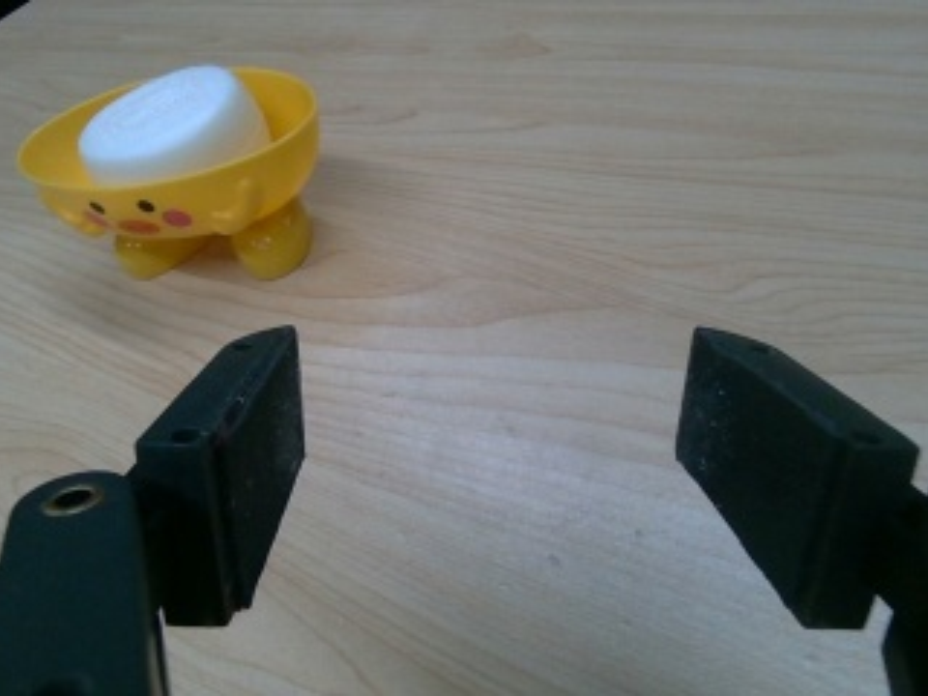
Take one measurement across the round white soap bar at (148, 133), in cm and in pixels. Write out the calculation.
True span: about 6.4 cm
Edge pixels: (81, 156), (254, 98)
Span in pixels = sqrt((254 - 81)^2 + (156 - 98)^2) = 182 px
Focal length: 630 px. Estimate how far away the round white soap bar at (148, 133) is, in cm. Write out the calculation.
Distance from the camera = focal length * true span / span in pixels = 630 * 6.4 / 182 = 22.2 cm
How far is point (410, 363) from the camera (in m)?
0.211
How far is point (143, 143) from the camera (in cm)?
21.2
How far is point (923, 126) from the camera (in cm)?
23.2
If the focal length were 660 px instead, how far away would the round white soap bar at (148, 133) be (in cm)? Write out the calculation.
Distance from the camera = focal length * true span / span in pixels = 660 * 6.4 / 182 = 23.2 cm
